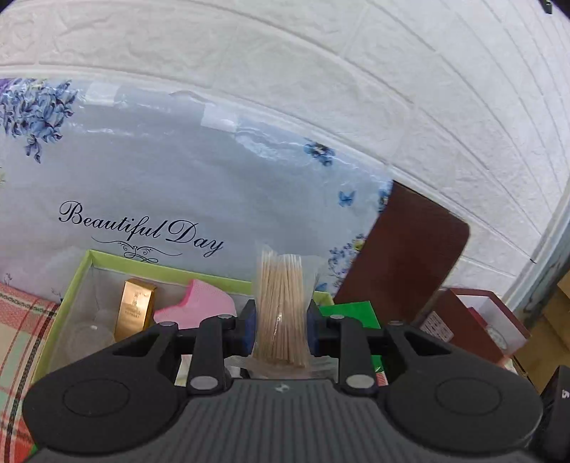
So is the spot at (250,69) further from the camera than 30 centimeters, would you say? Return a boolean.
False
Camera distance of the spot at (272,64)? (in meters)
0.192 meters.
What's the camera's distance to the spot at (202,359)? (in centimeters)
7.1 centimeters.
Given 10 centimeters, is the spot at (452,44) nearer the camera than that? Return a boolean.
False
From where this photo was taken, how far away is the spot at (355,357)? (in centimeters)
7.3 centimeters.
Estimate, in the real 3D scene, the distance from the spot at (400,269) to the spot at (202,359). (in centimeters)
32.4 centimeters.
